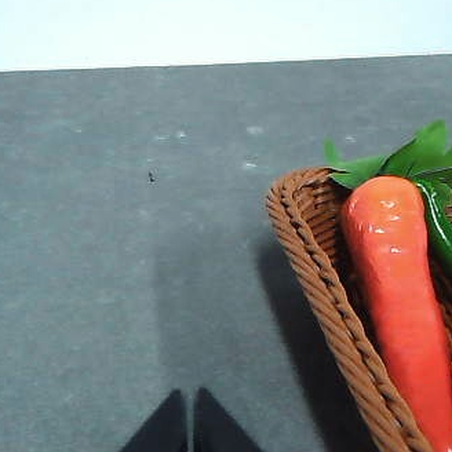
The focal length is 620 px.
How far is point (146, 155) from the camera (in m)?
0.513
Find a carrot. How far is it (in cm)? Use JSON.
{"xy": [383, 212], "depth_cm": 29.5}
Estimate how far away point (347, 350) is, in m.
0.220
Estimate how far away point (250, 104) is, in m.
0.620
